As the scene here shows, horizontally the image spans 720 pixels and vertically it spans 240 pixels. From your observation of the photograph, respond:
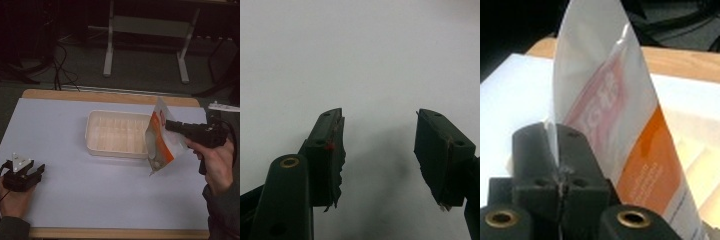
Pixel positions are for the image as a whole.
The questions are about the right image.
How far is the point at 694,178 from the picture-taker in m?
0.357

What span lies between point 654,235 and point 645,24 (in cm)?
177.3

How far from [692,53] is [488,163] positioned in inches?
12.95

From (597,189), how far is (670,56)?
54.5cm

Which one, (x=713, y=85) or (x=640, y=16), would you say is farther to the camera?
(x=640, y=16)

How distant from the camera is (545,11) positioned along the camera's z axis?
1.541m

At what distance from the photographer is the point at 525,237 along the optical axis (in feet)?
0.217

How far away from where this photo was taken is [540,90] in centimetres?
62.1

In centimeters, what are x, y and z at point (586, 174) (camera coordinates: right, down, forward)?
(-0.3, 1.2, 8.6)

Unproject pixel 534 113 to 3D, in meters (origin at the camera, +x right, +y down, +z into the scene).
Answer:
(-0.098, -0.010, 0.581)

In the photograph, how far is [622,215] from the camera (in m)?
0.076

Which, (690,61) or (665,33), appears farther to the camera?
(665,33)

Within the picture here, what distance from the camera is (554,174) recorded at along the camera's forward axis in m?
0.087

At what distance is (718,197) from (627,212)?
10.82 inches

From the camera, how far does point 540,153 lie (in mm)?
95

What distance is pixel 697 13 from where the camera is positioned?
1783 mm

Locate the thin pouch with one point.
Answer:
[606,112]
